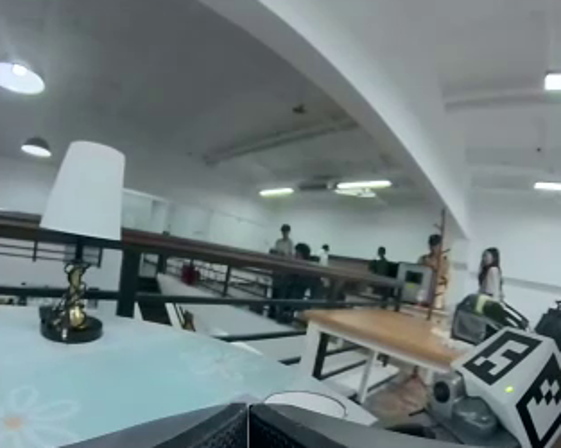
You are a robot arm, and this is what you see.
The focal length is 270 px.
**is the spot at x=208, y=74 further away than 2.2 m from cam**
yes

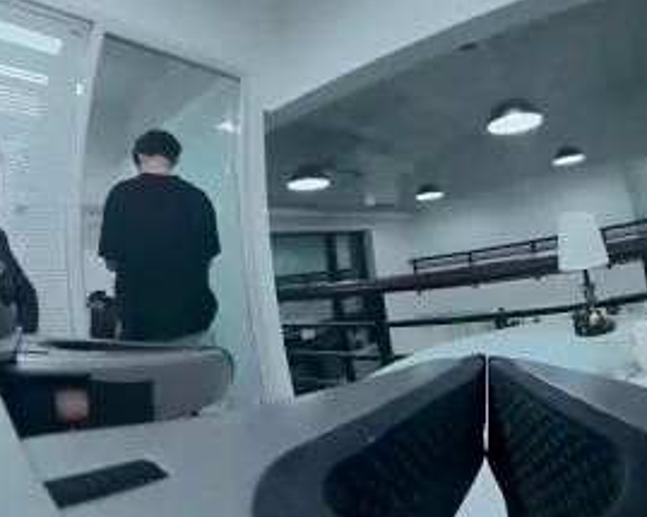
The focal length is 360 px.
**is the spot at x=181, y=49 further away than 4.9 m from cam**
no

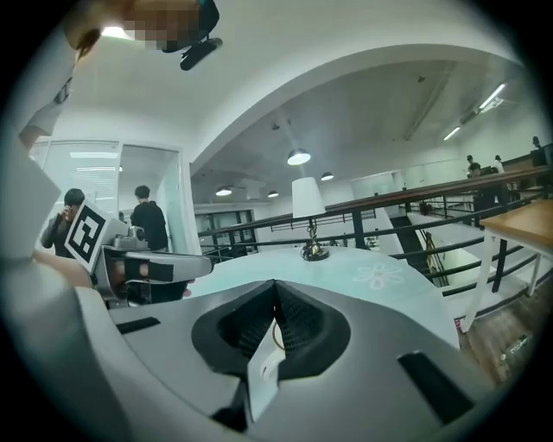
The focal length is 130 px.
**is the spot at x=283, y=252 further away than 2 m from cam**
no

